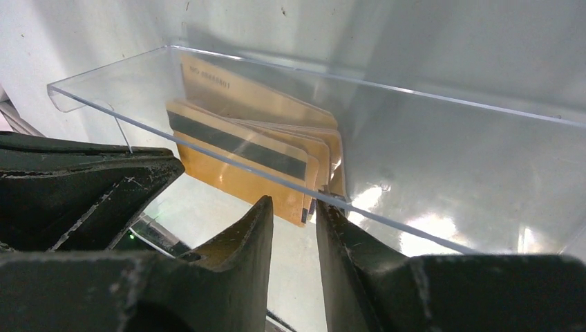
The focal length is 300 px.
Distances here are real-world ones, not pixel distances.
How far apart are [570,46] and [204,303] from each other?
0.343 feet

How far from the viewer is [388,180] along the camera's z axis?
13.1 cm

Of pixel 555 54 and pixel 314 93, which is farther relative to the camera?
pixel 314 93

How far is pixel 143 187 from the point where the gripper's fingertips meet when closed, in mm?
86

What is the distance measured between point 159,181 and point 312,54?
0.375 feet

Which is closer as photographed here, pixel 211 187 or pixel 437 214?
pixel 437 214

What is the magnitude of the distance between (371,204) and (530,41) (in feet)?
0.288

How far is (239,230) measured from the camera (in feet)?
0.321

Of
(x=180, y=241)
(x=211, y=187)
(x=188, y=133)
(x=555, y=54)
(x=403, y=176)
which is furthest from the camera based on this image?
(x=180, y=241)

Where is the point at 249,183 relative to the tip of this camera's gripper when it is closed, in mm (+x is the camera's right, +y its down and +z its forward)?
(-23, -9, 6)

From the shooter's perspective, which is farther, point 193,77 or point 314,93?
point 193,77

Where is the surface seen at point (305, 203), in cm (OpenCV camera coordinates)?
(0.5, 1.8, 14.4)

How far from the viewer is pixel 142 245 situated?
14.24 inches

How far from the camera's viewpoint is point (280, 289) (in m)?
0.263

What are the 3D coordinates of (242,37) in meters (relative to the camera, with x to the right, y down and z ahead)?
(-0.023, -0.058, 0.131)

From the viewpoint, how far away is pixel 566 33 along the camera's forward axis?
0.247 feet

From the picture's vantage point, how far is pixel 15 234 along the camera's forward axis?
127 millimetres

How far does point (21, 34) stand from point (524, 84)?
36.4 cm

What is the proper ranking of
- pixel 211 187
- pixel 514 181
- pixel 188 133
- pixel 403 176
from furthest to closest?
pixel 211 187 > pixel 188 133 > pixel 403 176 > pixel 514 181

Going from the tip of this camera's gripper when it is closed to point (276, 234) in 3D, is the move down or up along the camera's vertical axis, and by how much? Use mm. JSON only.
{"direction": "down", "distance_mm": 31}

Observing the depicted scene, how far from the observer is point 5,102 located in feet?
1.460

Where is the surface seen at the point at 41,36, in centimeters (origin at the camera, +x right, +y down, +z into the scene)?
(-20.6, -10.6, 23.9)

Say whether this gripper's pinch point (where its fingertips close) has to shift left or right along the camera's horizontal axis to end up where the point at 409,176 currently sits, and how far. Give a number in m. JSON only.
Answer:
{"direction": "right", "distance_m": 0.048}

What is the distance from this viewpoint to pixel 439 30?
89 millimetres

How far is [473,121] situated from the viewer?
99 mm

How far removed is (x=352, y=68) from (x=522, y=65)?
52 millimetres
